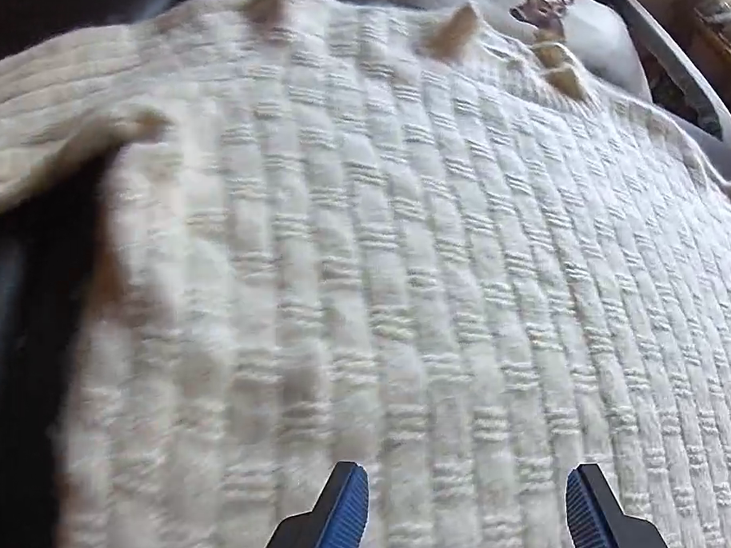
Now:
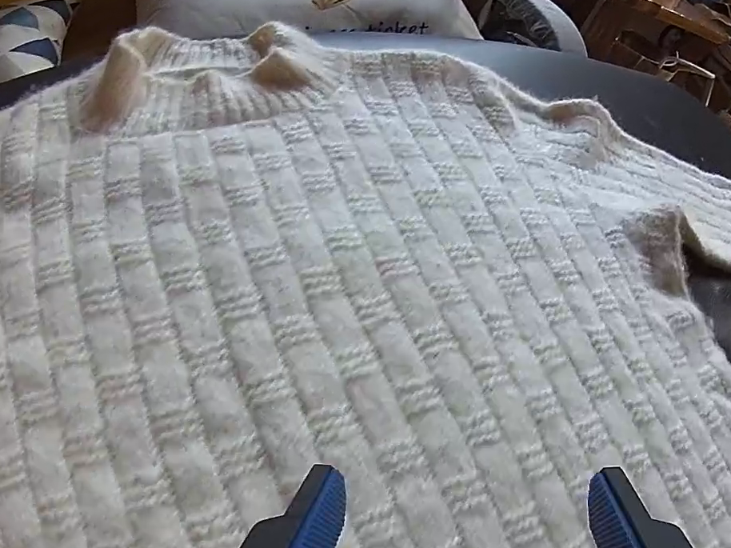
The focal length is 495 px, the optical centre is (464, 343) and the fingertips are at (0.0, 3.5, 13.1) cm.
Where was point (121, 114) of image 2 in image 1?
[456, 58]
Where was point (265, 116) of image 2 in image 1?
[558, 109]
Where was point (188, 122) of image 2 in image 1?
[507, 87]
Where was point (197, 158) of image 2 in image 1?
[518, 114]
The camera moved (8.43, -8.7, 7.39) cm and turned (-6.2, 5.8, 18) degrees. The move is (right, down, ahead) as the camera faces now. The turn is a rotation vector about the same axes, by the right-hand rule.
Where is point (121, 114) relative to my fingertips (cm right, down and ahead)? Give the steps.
Same point in image 1: (456, 58)
Lens distortion: too large to triangulate
Depth: about 19.2 cm
Right of the camera: about -18.1 cm
Down from the camera: about -12.0 cm
From the fingertips = (right, down, depth) - fingertips = (-18.1, -12.0, 19.2) - (0.0, 3.5, 13.1) = (-18.1, -15.5, 6.1) cm
Would the fingertips close on that exact spot? no
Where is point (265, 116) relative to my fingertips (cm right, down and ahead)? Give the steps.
Same point in image 1: (558, 109)
Lens distortion: too large to triangulate
Depth: about 23.4 cm
Right of the camera: about -10.9 cm
Down from the camera: about -12.4 cm
From the fingertips = (right, down, depth) - fingertips = (-10.9, -12.4, 23.4) - (0.0, 3.5, 13.1) = (-10.9, -15.9, 10.3) cm
Would the fingertips close on that exact spot? no
